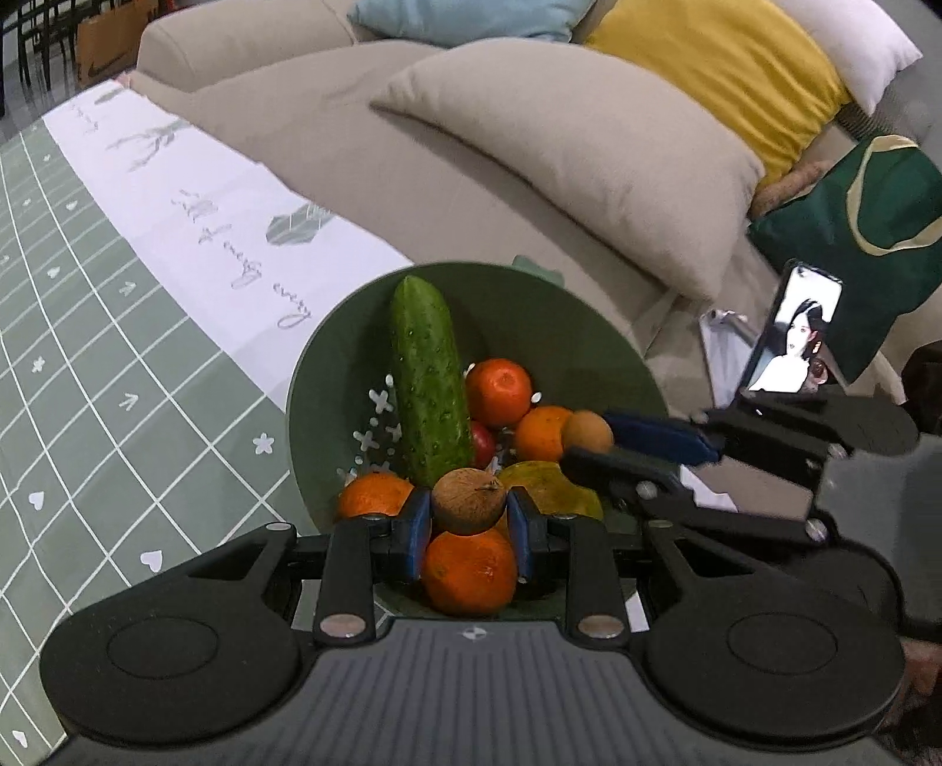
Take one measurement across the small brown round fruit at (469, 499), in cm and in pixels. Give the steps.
Physical span ≈ 2.3 cm
Opposite edges: (469, 468), (469, 535)
Span in the image = 535 - 468 = 67 px
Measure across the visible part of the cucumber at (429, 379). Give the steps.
Physical span ≈ 3.5 cm
Opposite edges: (393, 385), (462, 375)
Span in the image = sqrt((462 - 393)^2 + (385 - 375)^2) = 70 px
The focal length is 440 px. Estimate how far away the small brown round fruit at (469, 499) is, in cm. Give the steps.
Distance from the camera = focal length * physical span / span in the image = 440 * 2.3 / 67 = 15.1 cm
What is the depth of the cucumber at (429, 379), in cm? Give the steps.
Distance from the camera = focal length * physical span / span in the image = 440 * 3.5 / 70 = 22.0 cm
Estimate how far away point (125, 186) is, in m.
0.303
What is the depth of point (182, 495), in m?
0.206
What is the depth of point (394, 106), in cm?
42.0
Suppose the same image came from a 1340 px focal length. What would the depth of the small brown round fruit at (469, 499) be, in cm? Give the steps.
Distance from the camera = focal length * physical span / span in the image = 1340 * 2.3 / 67 = 46.0 cm
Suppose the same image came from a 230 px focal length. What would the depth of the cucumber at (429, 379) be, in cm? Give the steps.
Distance from the camera = focal length * physical span / span in the image = 230 * 3.5 / 70 = 11.5 cm
